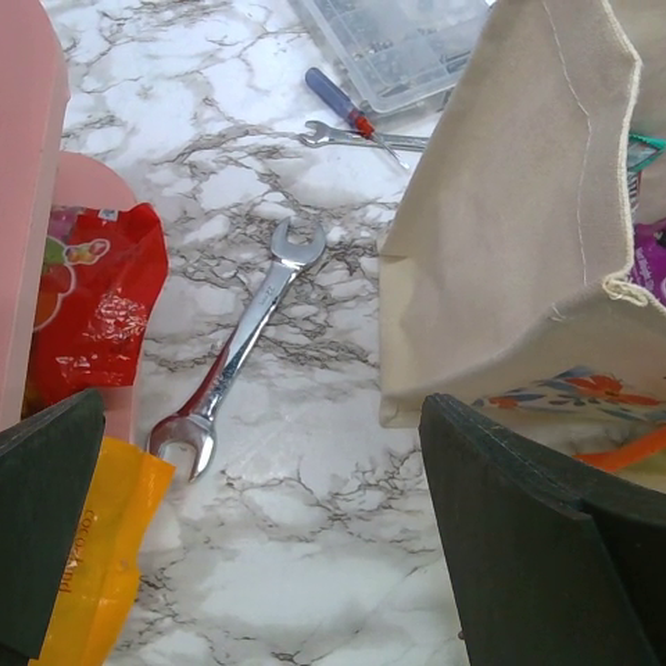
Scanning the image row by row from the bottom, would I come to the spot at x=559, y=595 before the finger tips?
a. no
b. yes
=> b
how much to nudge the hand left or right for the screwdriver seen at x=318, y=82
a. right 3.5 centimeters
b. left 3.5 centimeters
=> a
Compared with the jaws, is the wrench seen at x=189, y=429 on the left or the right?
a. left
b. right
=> a
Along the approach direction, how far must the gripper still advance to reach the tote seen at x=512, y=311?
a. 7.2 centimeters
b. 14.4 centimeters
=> a
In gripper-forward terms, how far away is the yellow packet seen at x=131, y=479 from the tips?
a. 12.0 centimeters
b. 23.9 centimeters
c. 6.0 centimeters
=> c
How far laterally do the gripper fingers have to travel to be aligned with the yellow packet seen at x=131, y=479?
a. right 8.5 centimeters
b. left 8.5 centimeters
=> b
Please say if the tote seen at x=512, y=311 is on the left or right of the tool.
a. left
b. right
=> b
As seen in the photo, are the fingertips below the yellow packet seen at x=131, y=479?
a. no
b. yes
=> a
